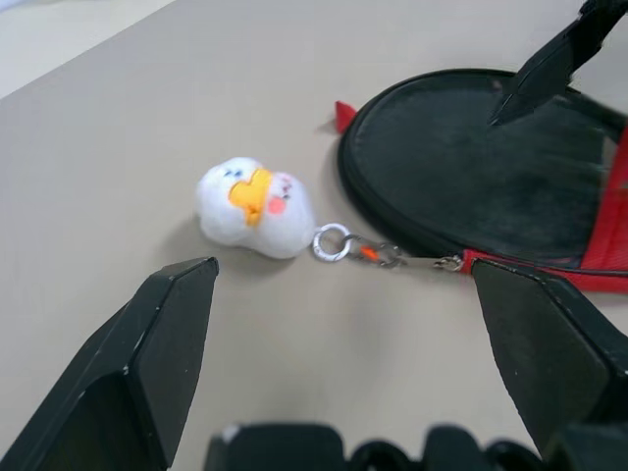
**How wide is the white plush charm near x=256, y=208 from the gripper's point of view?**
4.0 cm

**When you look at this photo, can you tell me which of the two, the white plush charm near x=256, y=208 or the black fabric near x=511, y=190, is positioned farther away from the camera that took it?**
the black fabric

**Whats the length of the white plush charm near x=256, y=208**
6.3 cm

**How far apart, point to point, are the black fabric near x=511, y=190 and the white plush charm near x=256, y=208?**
14.9 cm

